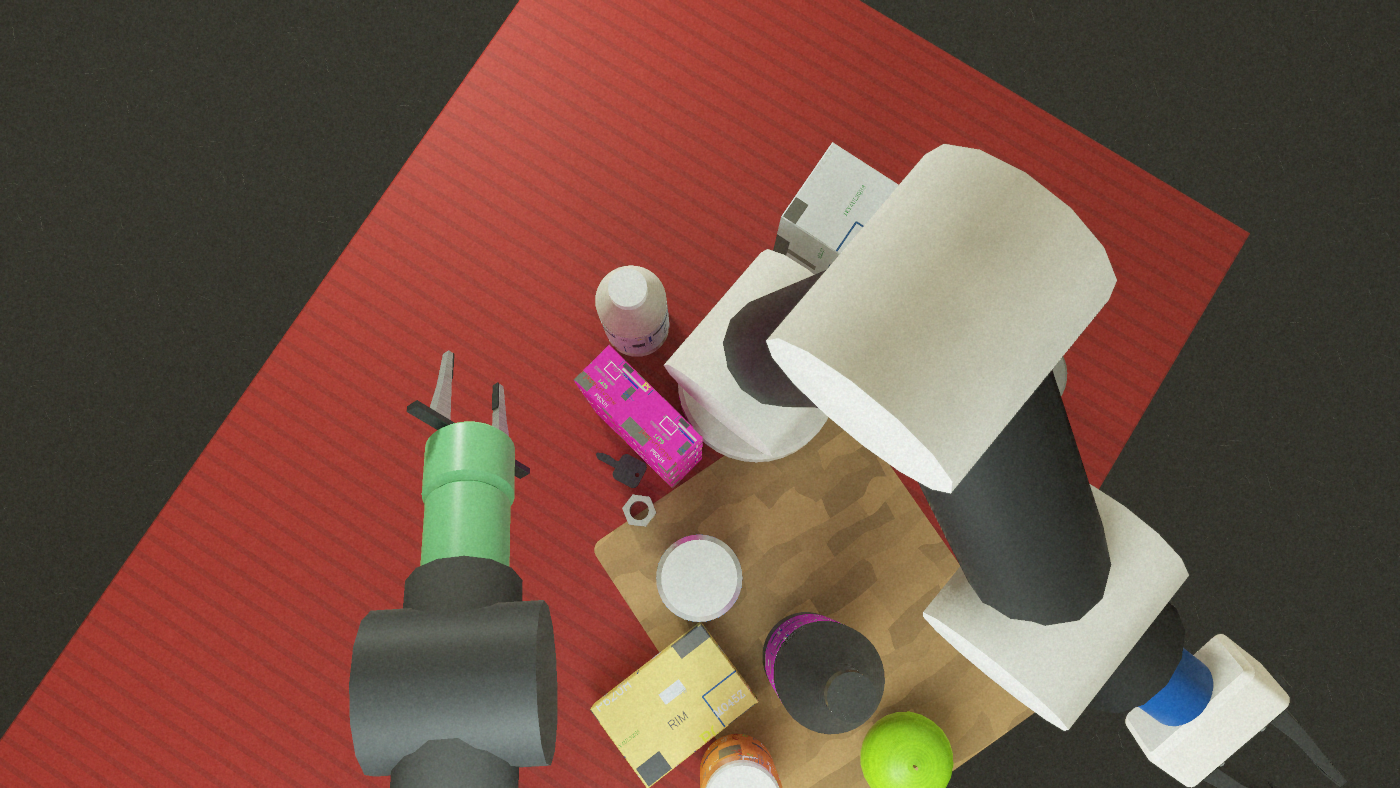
**Camera-to-box at (640, 416) range?**
84.4 cm

**In this photo, does the bottle at (823, 672) lie less than 30 cm from the point the shot was taken from? Answer yes or no.**
No

**Not the pixel distance, the real one: how far is the box at (640, 416) from the can at (699, 578)?**
14.1 cm

**Find the distance between the point at (274, 226) and the bottle at (823, 672).**
145.0 cm

